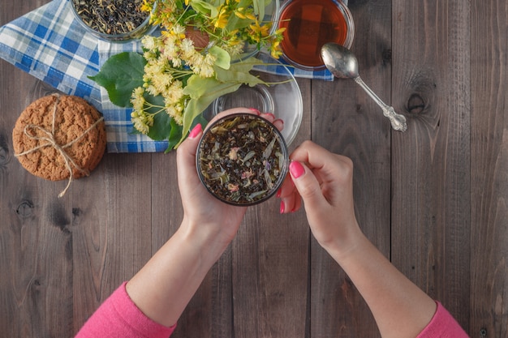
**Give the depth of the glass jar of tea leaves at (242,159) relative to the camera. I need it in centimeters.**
64.2 centimeters.

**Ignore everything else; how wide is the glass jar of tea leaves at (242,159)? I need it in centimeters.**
8.5 centimeters.

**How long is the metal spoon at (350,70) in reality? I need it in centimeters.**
12.2 centimeters.

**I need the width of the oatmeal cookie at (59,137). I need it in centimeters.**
8.9 centimeters.

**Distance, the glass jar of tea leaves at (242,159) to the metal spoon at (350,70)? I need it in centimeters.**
17.4 centimeters.

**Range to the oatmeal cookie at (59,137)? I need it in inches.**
29.0 inches.

